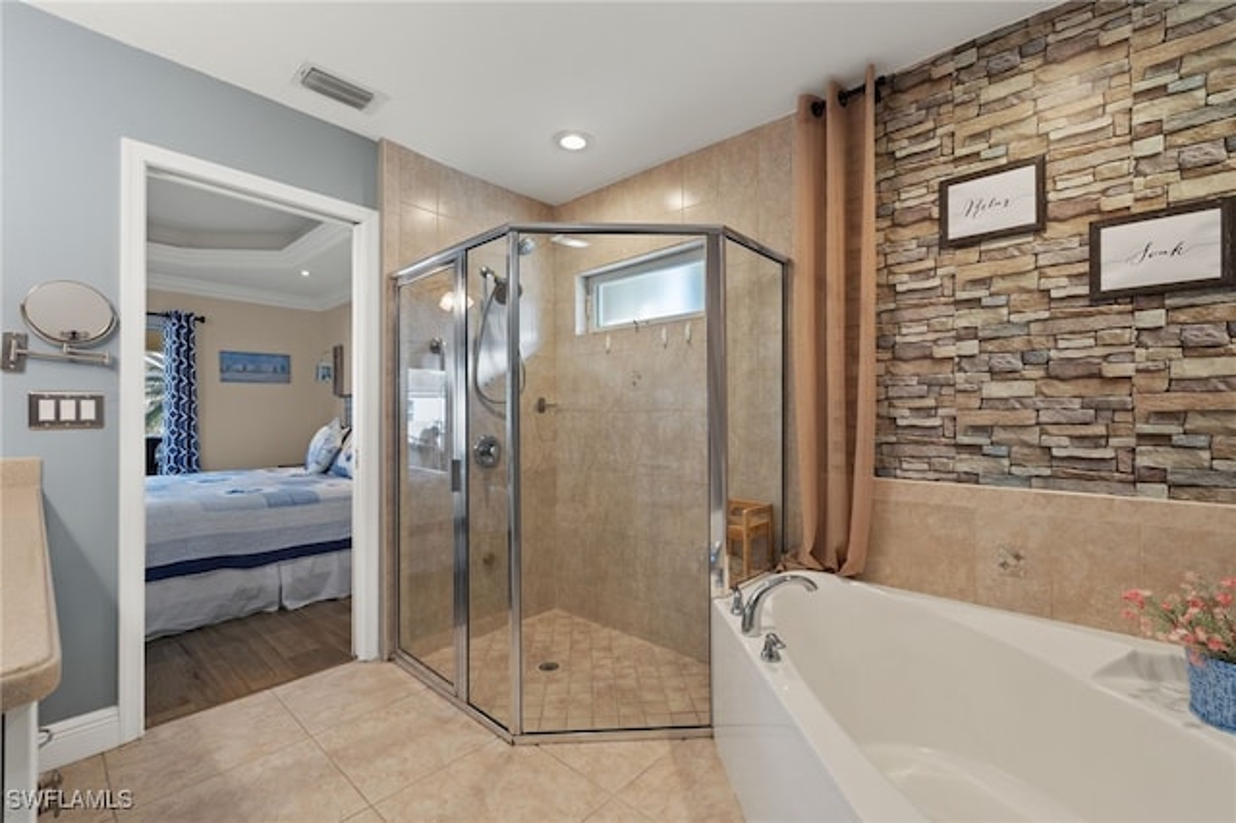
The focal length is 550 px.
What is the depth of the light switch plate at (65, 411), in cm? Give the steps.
Opposite edges: (27, 411), (104, 411)
True size ≈ 24.6 cm
Apparent size = 104 - 27 = 77 px
Depth = focal length * true size / apparent size = 550 * 24.6 / 77 = 175.7 cm
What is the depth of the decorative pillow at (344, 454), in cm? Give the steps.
Opposite edges: (349, 434), (341, 477)
True size ≈ 33.1 cm
Apparent size = sqrt((349 - 341)^2 + (477 - 434)^2) = 44 px
Depth = focal length * true size / apparent size = 550 * 33.1 / 44 = 413.8 cm
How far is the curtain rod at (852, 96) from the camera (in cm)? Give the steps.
Opposite edges: (810, 110), (885, 85)
True size ≈ 30.6 cm
Apparent size = sqrt((885 - 810)^2 + (110 - 85)^2) = 79 px
Depth = focal length * true size / apparent size = 550 * 30.6 / 79 = 213.0 cm
